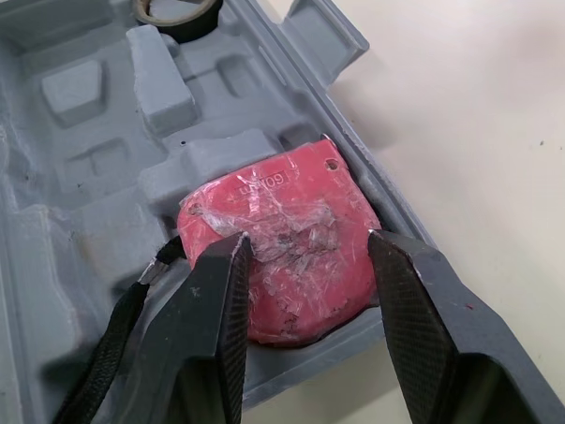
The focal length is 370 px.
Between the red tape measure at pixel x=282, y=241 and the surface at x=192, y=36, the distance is 4.5 inches.
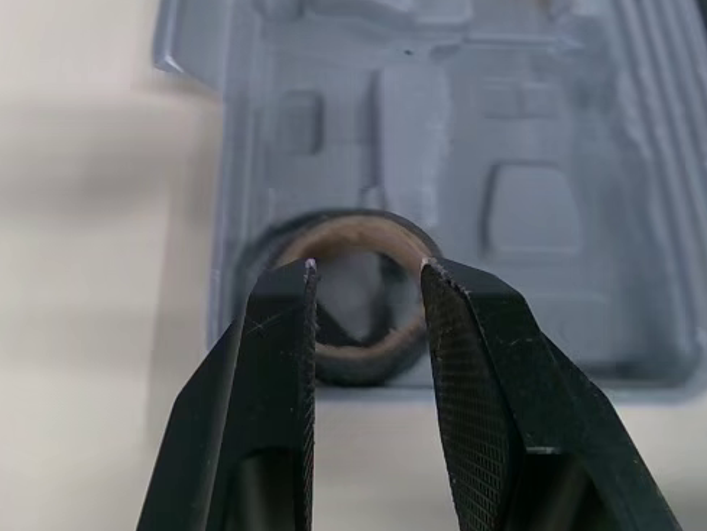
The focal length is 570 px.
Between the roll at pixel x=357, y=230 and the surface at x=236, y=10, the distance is 3.0 inches.
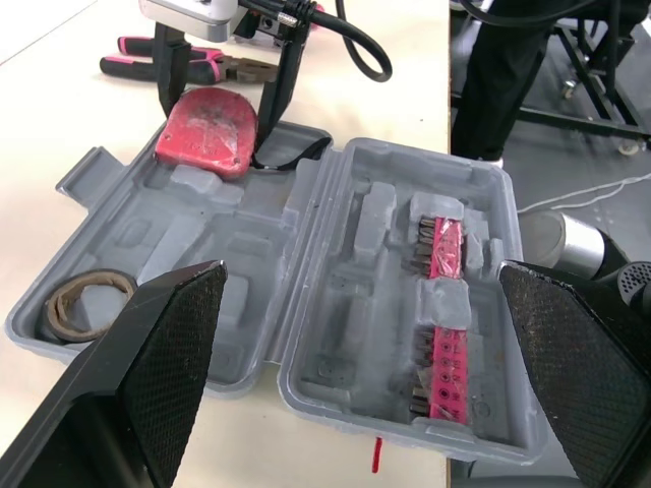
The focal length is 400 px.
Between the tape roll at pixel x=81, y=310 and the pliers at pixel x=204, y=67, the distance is 9.5 inches.
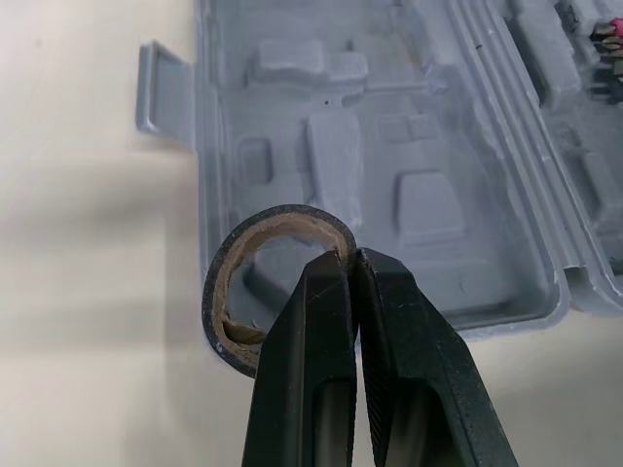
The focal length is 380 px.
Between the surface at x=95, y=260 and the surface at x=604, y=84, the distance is 9.4 inches.
